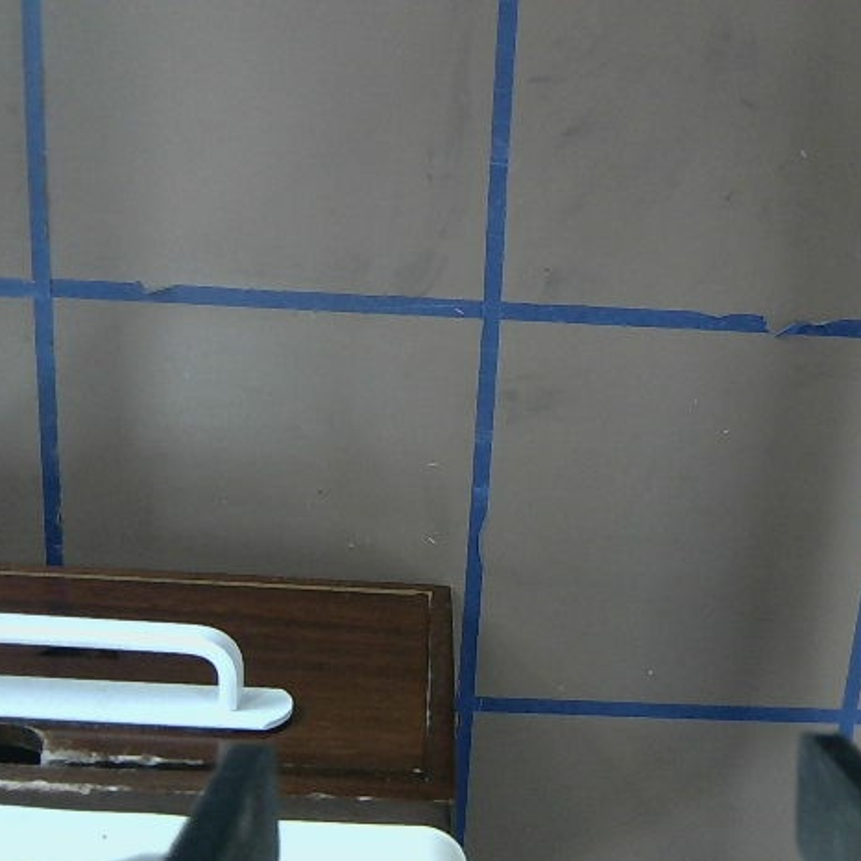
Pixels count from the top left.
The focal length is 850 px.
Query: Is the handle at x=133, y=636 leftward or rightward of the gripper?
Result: Left.
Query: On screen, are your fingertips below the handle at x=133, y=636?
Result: Yes.
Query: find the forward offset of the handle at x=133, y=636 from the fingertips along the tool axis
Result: ~0.181 m.
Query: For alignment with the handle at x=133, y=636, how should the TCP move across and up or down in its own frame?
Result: Left: 0.147 m and down: 0.036 m.
